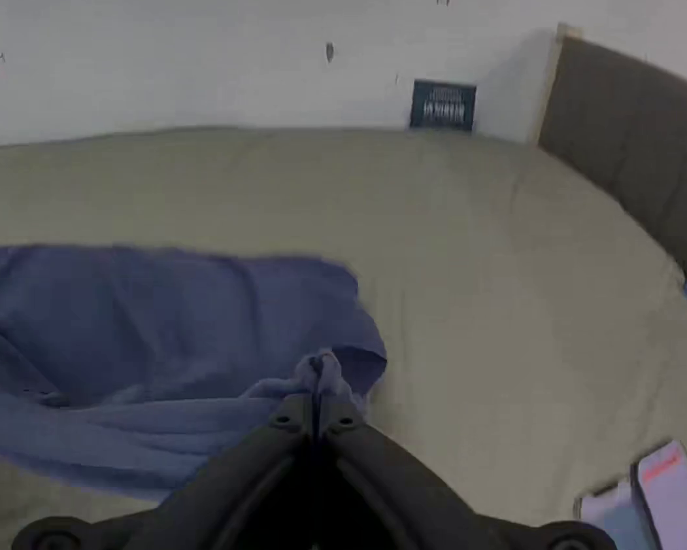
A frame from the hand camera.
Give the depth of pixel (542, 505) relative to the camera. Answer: Approximately 24 centimeters.
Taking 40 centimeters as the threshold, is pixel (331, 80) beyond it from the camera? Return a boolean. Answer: true
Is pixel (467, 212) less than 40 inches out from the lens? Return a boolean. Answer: true
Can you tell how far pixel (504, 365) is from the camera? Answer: I'd say 34 centimeters.
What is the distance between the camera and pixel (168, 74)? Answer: Roughly 78 centimeters from the viewpoint.
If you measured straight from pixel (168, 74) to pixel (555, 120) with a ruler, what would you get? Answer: Estimated: 98 centimeters.
